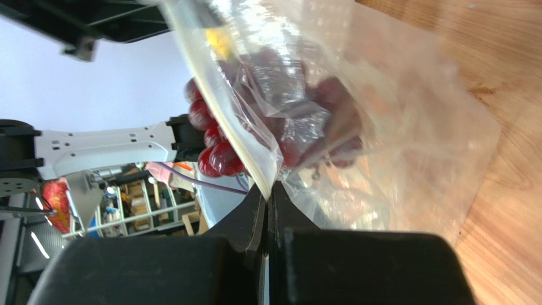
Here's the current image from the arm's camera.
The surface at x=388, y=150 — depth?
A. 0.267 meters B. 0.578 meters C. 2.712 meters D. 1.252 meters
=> A. 0.267 meters
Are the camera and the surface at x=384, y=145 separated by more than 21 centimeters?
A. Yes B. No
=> A. Yes
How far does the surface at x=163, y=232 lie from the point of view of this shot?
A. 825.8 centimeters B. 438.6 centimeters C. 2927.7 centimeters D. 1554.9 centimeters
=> B. 438.6 centimeters
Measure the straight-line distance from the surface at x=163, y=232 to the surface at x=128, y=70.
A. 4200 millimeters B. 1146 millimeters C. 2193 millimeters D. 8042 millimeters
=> A. 4200 millimeters
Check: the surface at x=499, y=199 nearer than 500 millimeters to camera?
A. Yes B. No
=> A. Yes
